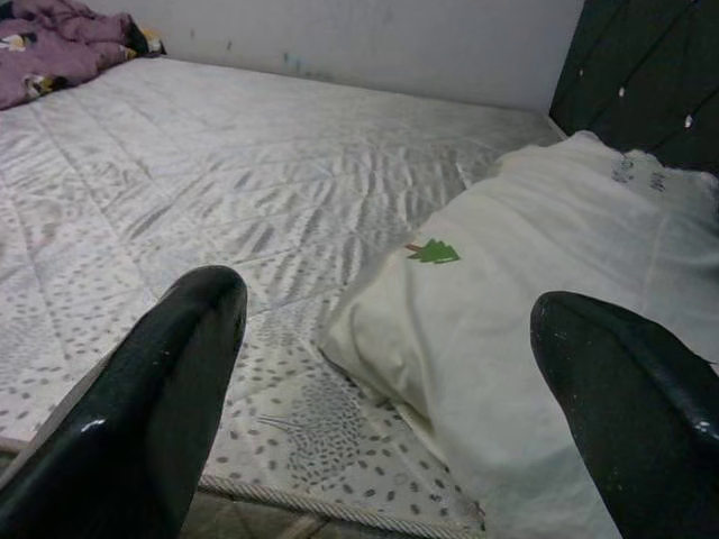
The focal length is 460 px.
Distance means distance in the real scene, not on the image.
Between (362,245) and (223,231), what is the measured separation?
7.80 inches

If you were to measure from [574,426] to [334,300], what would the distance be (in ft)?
1.513

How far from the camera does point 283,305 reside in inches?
20.57

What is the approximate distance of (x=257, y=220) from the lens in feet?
2.226

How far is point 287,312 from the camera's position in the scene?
1.686 ft

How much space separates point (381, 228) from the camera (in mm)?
705

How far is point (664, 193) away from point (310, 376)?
0.431m

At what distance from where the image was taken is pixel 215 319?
3.27 inches

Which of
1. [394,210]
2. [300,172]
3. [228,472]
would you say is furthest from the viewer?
[300,172]

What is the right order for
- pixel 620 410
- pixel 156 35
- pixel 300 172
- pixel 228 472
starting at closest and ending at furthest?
1. pixel 620 410
2. pixel 228 472
3. pixel 300 172
4. pixel 156 35

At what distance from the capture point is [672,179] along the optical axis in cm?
55.0

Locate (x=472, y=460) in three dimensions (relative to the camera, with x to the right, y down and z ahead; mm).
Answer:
(77, 134, 314)

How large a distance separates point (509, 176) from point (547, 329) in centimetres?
47.6

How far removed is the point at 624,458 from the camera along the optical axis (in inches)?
2.83

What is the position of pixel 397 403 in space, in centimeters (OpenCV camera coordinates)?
(3.3, 12.5, 41.9)

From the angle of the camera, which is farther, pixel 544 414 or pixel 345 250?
pixel 345 250

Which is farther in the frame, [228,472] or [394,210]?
[394,210]

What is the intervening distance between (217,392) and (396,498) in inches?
12.14

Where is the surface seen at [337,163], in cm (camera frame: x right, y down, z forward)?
(-4.6, -20.9, 90.6)

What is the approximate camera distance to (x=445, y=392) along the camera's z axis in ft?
1.097

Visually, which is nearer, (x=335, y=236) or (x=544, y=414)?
(x=544, y=414)

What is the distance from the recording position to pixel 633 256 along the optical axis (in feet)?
1.267
